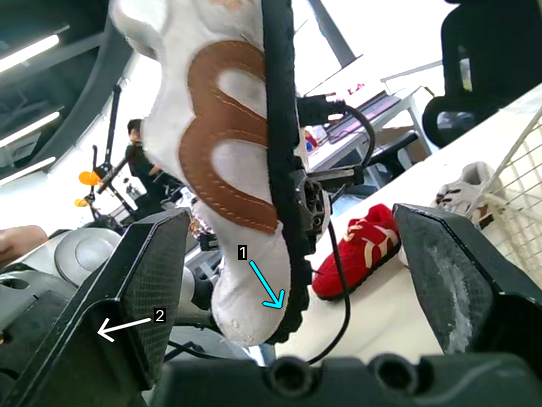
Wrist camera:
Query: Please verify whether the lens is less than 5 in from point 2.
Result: Yep
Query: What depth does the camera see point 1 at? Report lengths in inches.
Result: I'd say 5.3 in.
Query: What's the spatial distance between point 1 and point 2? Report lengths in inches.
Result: approx 3.3 in
